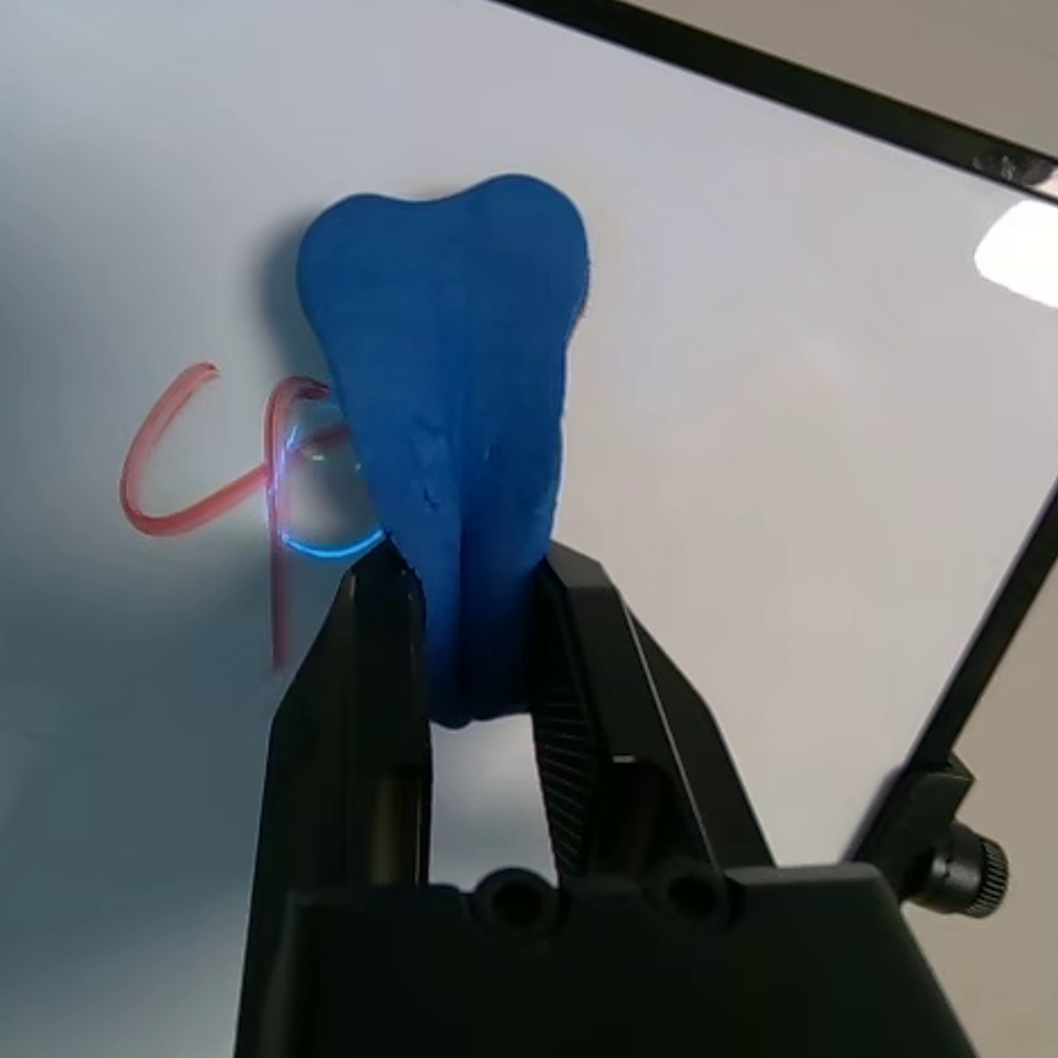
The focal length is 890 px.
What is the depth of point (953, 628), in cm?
16.8
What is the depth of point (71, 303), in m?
0.164
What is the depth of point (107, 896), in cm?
18.7
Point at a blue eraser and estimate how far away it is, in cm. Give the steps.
Position in the image: (443, 303)
Endpoints: (434, 202), (503, 714)
Size in the image = √((503 - 434)² + (714 - 202)²) = 517 px
Real size ≈ 7.2 cm
Depth = focal length · real size / size in the image = 890 · 7.2 / 517 = 12.4 cm
